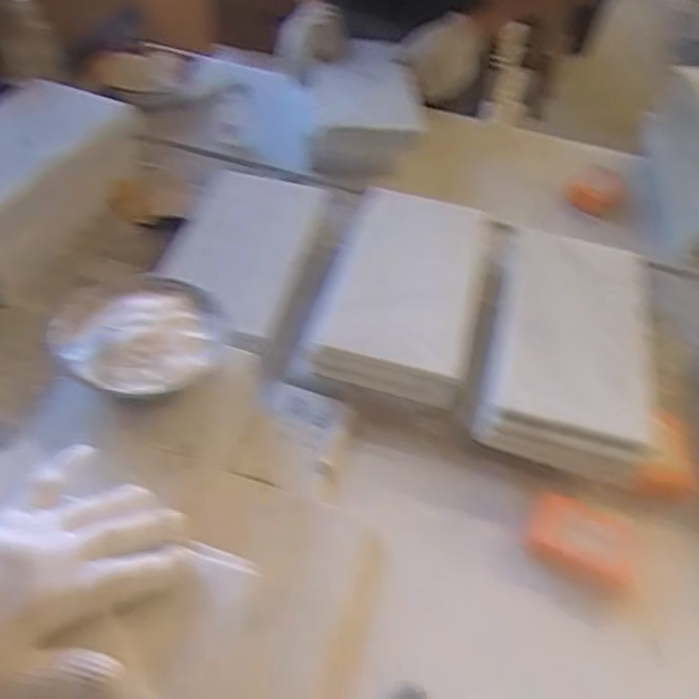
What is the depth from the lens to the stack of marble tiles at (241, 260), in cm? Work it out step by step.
Edges: (325, 191), (232, 342)
Actual size across the view ≈ 25.1 cm
Size in the image = √((325 - 232)² + (342 - 191)²) = 177 px
Focal length ≈ 650 px
Distance = focal length · actual size / size in the image = 650 · 25.1 / 177 = 92.2 cm
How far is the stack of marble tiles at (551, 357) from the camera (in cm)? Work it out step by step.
Edges: (601, 245), (554, 468)
Actual size across the view ≈ 26.1 cm
Size in the image = √((601 - 554)² + (468 - 245)²) = 228 px
Distance = focal length · actual size / size in the image = 650 · 26.1 / 228 = 74.4 cm
